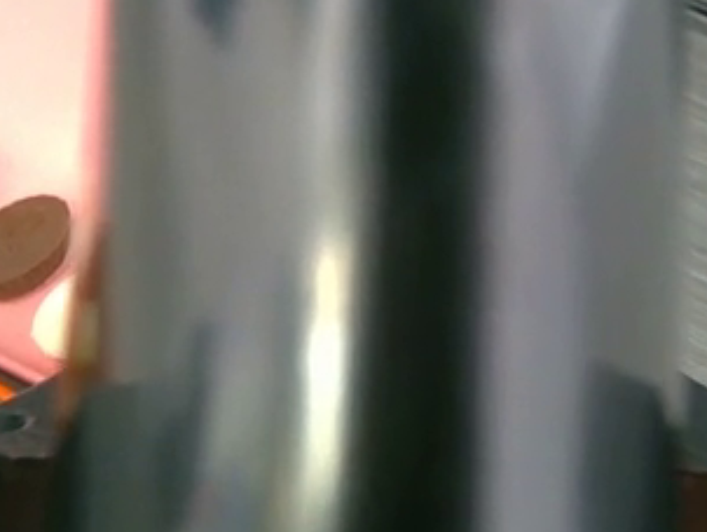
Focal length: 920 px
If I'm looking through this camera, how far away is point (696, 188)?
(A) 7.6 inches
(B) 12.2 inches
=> (B)
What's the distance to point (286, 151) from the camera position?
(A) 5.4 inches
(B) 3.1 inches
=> (B)
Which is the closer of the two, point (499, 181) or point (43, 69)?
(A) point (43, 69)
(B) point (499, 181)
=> (B)
